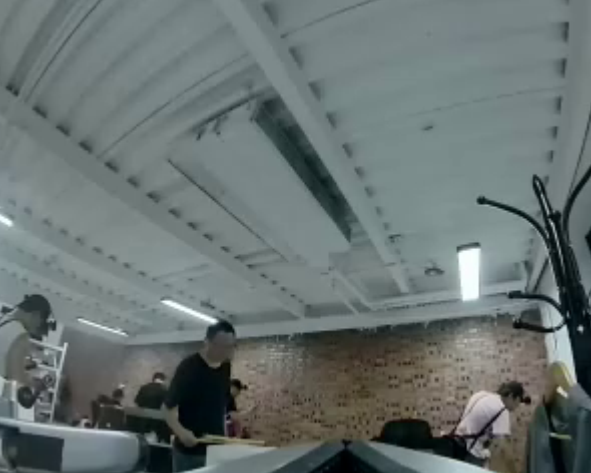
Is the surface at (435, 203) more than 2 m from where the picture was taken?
yes
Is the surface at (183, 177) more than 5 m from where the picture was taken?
no
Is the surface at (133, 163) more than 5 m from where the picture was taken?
no
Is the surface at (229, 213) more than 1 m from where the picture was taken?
yes
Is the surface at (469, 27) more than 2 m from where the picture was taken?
no
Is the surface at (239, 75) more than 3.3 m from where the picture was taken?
no
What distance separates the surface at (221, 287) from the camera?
approx. 4.64 m
